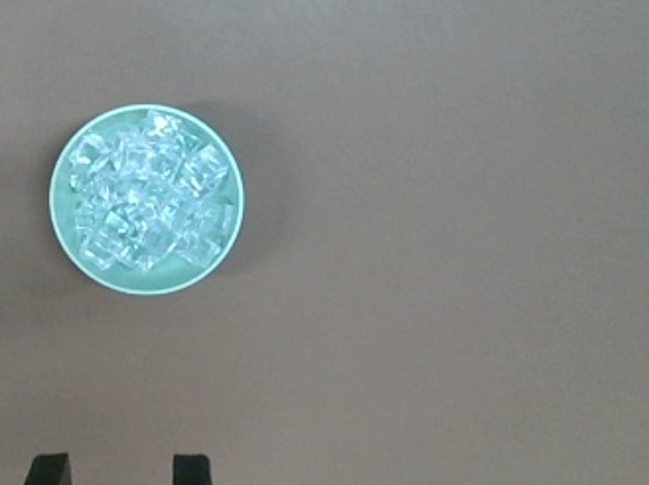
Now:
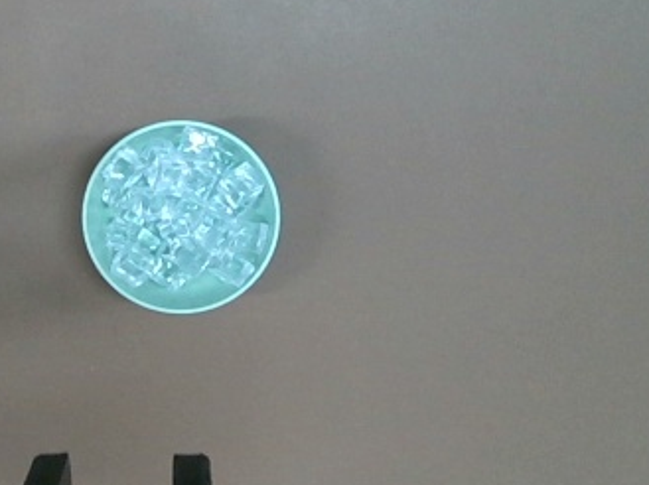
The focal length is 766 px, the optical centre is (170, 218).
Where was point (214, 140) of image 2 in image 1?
[177, 124]
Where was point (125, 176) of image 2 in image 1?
[91, 161]
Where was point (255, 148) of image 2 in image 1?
[218, 132]
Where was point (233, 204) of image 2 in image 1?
[198, 186]
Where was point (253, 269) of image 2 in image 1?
[219, 249]
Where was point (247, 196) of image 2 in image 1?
[212, 178]
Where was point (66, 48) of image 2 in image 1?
[31, 36]
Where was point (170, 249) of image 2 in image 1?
[138, 232]
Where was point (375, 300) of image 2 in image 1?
[342, 279]
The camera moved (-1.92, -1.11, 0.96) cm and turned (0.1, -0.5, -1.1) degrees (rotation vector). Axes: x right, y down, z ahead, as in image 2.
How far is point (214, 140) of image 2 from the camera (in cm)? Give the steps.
In image 1: (177, 124)
Lens distortion: small
With the camera's turn undone = (177, 124) rotated by (-0.1, 0.5, 1.1) degrees = (185, 126)
Parallax in x = 185 - 214 = -29 px
Pixels from centre = 185 - 170 = 15 px
Depth = (focal length * move right - pixels from centre * move ahead) / parallax = (766 * (-1.92) - 15 * 0.96) / (-29) = (-1470.72 - 14.4) / (-29) = -1485.12 / (-29) = 51.2 cm
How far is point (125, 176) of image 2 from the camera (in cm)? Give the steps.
In image 1: (91, 161)
Lens distortion: small
With the camera's turn undone = (91, 161) rotated by (-0.1, 0.5, 1.1) degrees = (99, 161)
Parallax in x = 99 - 125 = -26 px
Pixels from centre = 99 - 170 = -71 px
Depth = (focal length * move right - pixels from centre * move ahead) / parallax = (766 * (-1.92) - (-71) * 0.96) / (-26) = (-1470.72 - (-68.16)) / (-26) = -1402.56 / (-26) = 53.9 cm
